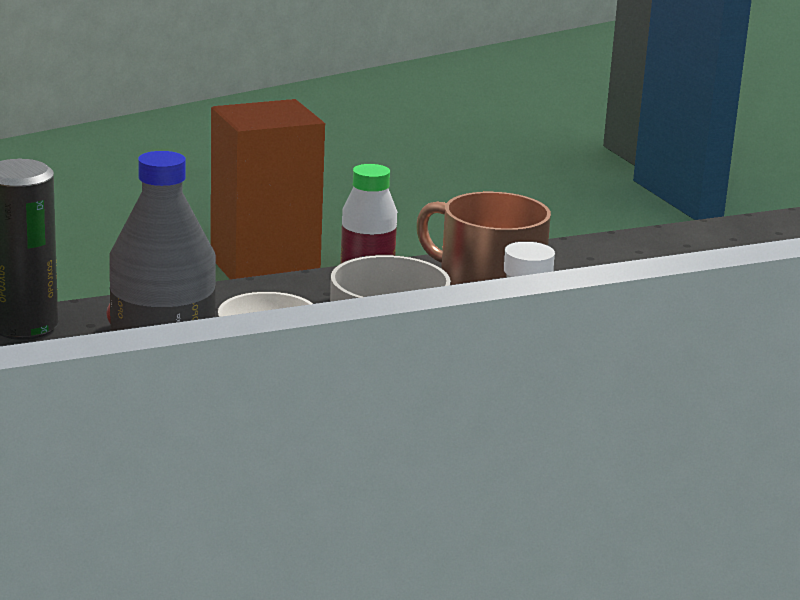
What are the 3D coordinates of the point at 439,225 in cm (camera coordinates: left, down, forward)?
(-9.3, -17.6, 428.0)

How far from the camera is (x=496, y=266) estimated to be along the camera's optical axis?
4.881ft

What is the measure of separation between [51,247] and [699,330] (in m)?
0.703

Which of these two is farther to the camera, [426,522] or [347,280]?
[347,280]

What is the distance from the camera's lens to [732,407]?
858 mm

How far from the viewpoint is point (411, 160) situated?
184.84 inches

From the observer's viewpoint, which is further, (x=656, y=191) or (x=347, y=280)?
(x=656, y=191)

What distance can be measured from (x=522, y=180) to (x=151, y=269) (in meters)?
3.484

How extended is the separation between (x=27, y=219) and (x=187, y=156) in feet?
10.801

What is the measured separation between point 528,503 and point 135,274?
415 millimetres

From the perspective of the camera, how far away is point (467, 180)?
457.6 centimetres

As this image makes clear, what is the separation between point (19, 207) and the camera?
1369mm

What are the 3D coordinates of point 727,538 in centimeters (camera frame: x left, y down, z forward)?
(-16.1, 11.7, 89.1)

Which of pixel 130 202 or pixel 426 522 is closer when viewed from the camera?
pixel 426 522

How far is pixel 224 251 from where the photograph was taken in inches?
154.57

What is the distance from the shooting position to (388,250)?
4.864 ft

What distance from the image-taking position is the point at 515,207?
61.17 inches
